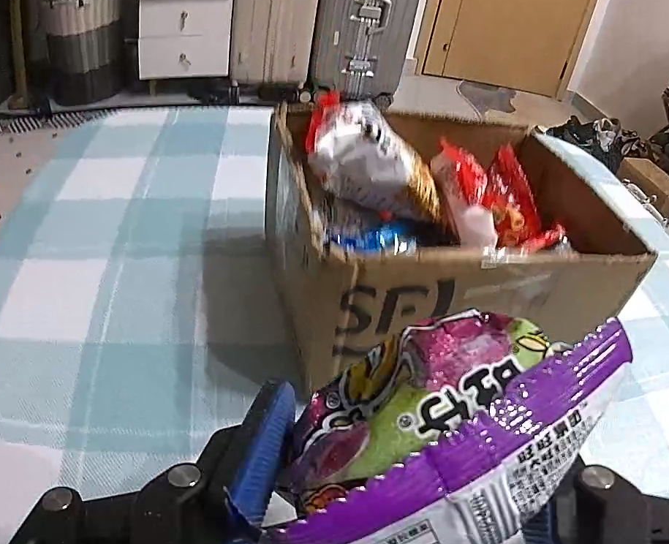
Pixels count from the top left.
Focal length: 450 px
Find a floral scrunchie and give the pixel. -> I'd need a view that shows the floral scrunchie, and this one doesn't.
Estimate how far from the lens the white-and-gold bag is. -> 24.4cm
Locate a checked tablecloth with one point. -> x=96, y=282
Locate the open cardboard box and estimate the distance from the camera (cm). -> x=477, y=282, 19.9cm
Give the depth of the puffy purple snack bag at x=447, y=443 relative to the camera. -> 7.5cm
